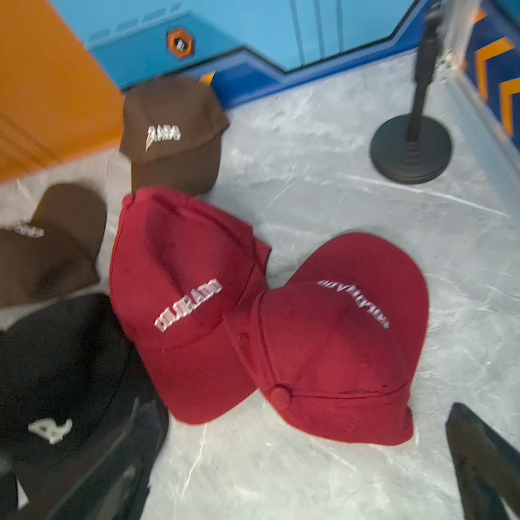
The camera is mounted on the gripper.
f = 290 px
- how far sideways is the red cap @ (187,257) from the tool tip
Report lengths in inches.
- 5.0 in left
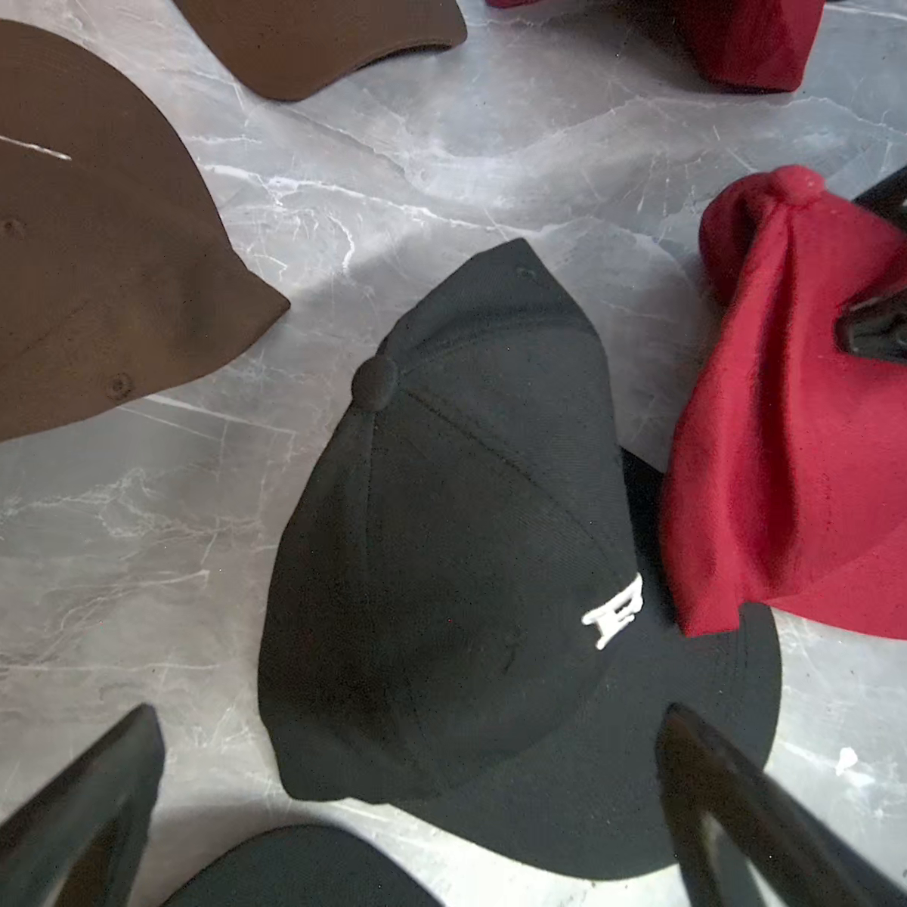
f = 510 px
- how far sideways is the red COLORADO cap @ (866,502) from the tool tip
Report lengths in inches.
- 6.8 in right
